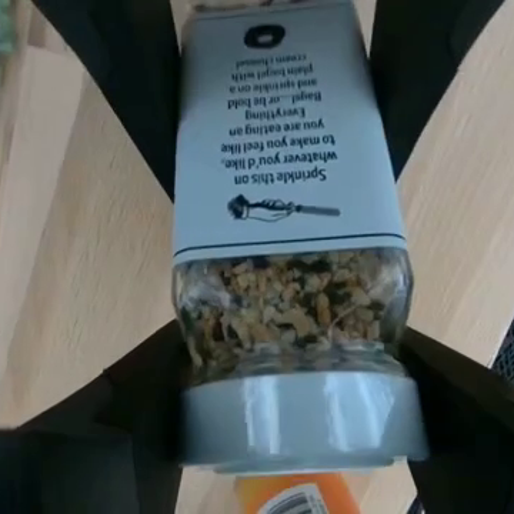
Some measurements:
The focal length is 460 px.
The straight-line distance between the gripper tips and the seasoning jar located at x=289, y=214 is 3.9 cm.
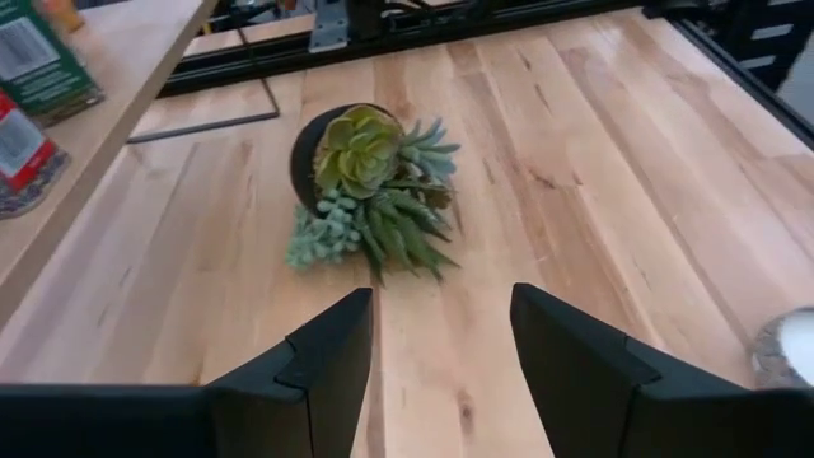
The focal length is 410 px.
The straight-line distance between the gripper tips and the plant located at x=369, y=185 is 20.1 cm.
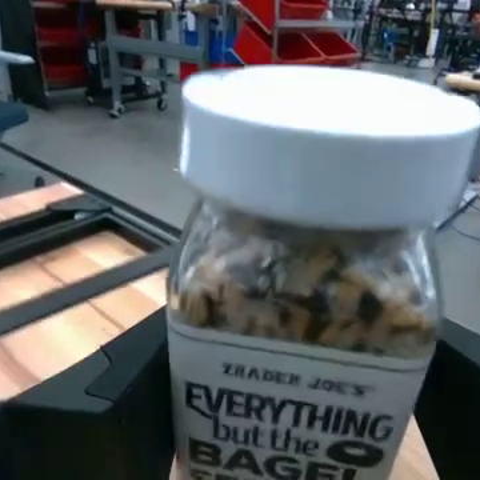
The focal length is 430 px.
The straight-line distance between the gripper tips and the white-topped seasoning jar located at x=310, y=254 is 5.0 cm.
